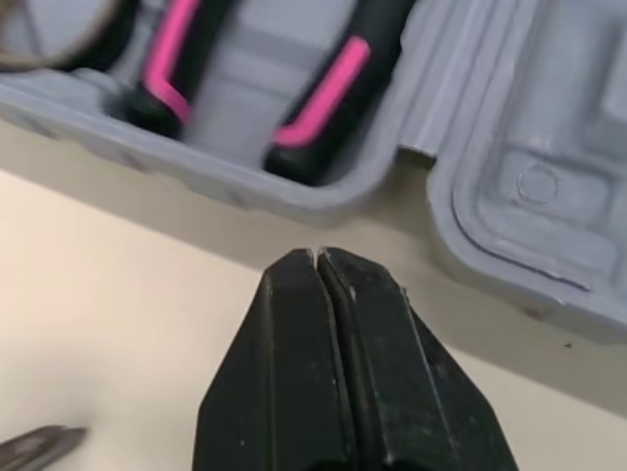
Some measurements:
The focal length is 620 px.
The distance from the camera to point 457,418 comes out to 0.064 m.
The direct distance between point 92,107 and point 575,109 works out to 0.099 m.
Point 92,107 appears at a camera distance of 0.127 m.
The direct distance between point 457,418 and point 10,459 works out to 0.087 m.
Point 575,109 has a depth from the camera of 0.126 m.
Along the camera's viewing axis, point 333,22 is 0.136 m out.
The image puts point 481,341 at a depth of 0.121 m.
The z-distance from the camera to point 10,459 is 0.110 m.
